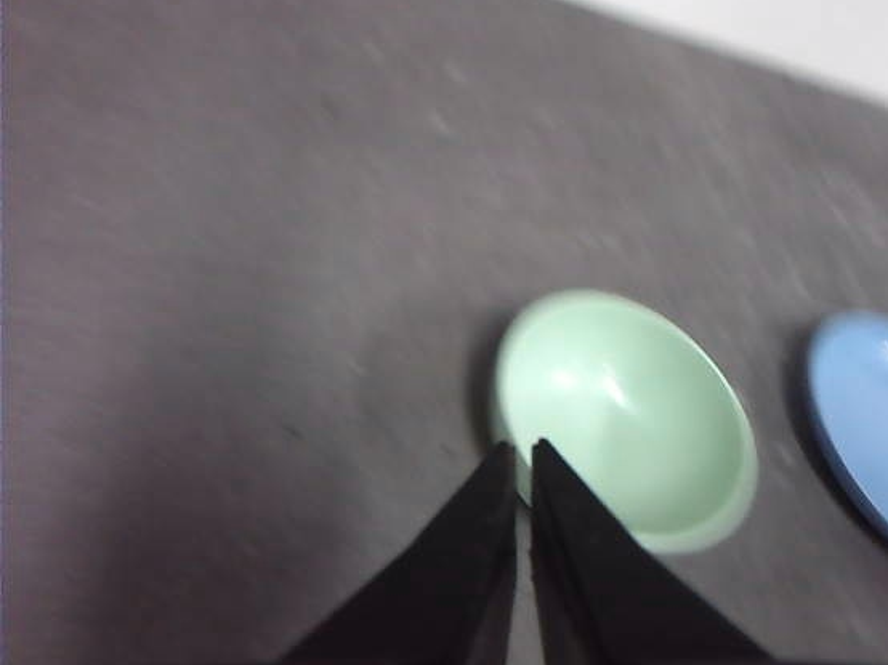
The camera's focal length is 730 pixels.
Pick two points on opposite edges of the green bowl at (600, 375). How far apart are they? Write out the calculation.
Physical size ≈ 13.6 cm
Edges: (498, 370), (756, 470)
Size in the image = √((756 − 498)² + (470 − 370)²) = 277 px
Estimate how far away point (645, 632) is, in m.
0.070
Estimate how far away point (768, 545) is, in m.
0.401
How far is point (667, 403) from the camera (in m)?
0.400
